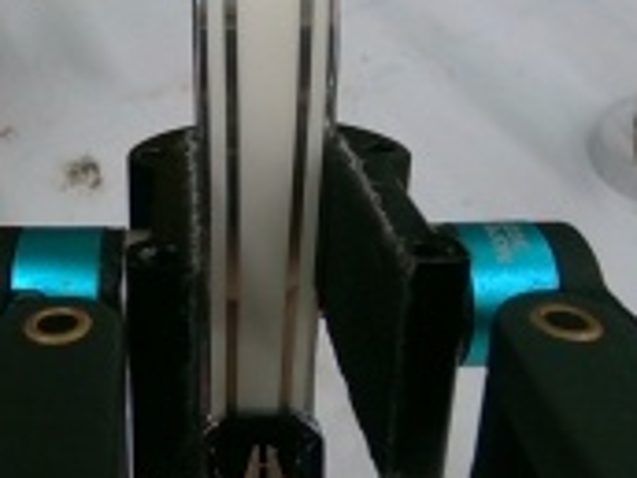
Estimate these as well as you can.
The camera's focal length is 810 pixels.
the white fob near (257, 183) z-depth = 0.086 metres.
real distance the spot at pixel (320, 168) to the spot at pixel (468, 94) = 0.339 metres.
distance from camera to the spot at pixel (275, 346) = 0.091 metres.
